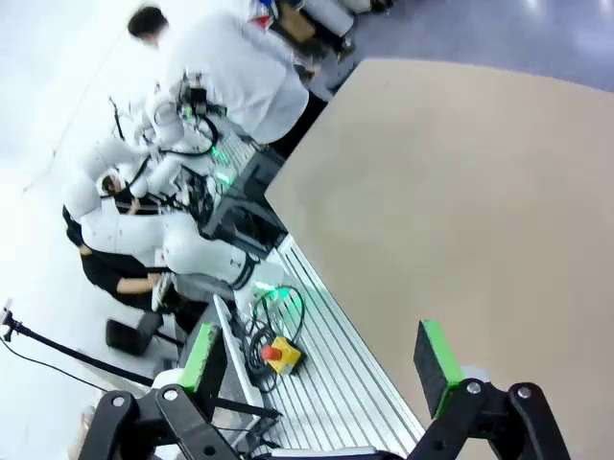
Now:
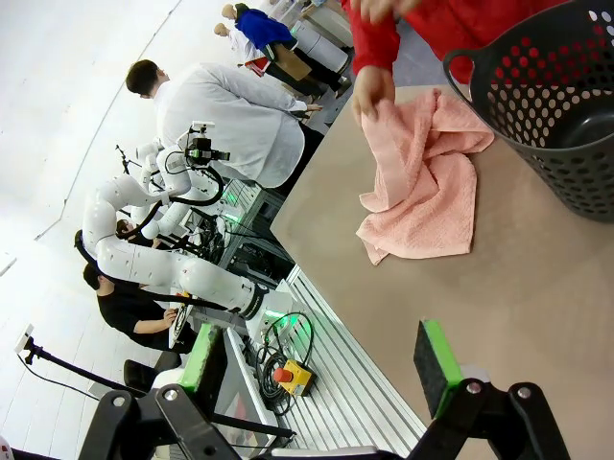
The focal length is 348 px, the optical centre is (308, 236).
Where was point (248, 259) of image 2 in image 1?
[237, 221]
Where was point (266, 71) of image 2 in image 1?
[268, 29]
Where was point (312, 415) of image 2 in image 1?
[299, 396]
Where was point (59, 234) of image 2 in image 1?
[46, 187]
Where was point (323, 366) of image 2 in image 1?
[313, 345]
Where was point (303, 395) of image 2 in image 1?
[291, 374]
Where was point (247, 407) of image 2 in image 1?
[233, 384]
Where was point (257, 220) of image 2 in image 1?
[249, 183]
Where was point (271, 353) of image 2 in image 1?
[260, 327]
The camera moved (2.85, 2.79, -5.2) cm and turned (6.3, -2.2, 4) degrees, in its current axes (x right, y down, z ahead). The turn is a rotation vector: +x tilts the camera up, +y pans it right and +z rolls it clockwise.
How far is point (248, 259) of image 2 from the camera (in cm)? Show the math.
In image 1: (237, 221)
Lens distortion: small
Corrected for the turn = (237, 221) rotated by (-6.3, 2.2, -4) degrees = (251, 264)
Disparity in y = 264 − 259 = 5 px, too small to triangulate
Estimated depth ≈ 268.1 cm
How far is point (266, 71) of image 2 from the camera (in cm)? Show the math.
In image 1: (268, 29)
Lens distortion: too large to triangulate
Estimated depth ≈ 349.7 cm
